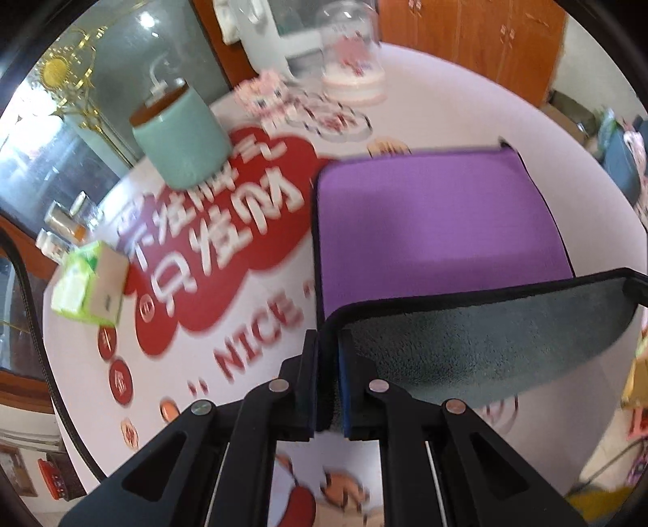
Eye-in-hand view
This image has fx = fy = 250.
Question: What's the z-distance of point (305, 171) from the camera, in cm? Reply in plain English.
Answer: The camera is separated from point (305, 171) by 27.8 centimetres.

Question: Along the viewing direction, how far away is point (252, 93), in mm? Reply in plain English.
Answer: Point (252, 93) has a depth from the camera of 270 millimetres.

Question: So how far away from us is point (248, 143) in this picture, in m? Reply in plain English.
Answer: Measured from the camera, point (248, 143) is 0.322 metres away.

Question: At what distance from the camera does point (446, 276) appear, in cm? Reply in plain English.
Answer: From where the picture was taken, point (446, 276) is about 20.0 centimetres away.

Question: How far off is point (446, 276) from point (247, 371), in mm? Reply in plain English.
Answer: The real-world distance between point (247, 371) and point (446, 276) is approximately 195 millimetres.

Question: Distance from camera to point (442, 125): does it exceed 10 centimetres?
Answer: yep

